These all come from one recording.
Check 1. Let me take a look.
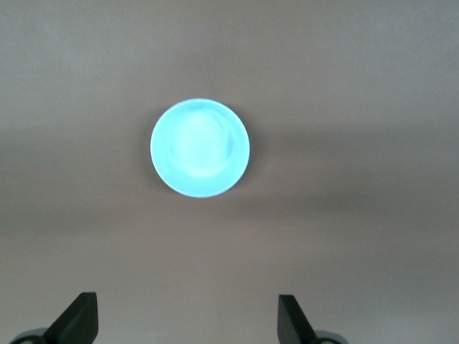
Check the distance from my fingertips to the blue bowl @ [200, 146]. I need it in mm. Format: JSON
{"result_mm": 270}
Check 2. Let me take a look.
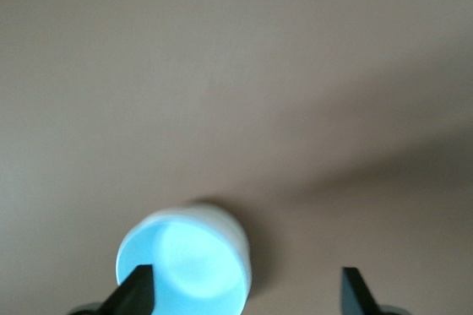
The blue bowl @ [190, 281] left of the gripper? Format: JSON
{"result": true}
